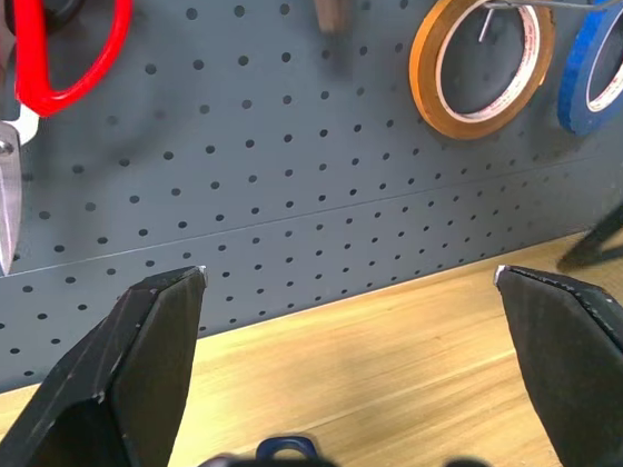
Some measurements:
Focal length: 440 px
I need to know which of the blue tape roll at pixel 606,59 and the point at 292,52 is farther from the camera. Tell me briefly.

Looks like the blue tape roll at pixel 606,59.

Along the camera's viewing axis, how much farther is the table at pixel 384,363 than the point at 411,66? Tell me briefly.

Close to 0.051 m.

I want the one farther from the camera, the point at 555,353 or the yellow roll at pixel 482,55. Tell me briefly.

The yellow roll at pixel 482,55 is deeper.

What depth does the camera see the pegboard at pixel 296,164 at? Tell me briefly.

I'd estimate 0.288 m.

In three-dimensional space, how far apart are the pegboard at pixel 296,164 and the table at pixel 384,363? Tell me briefly.

Close to 0.161 m.

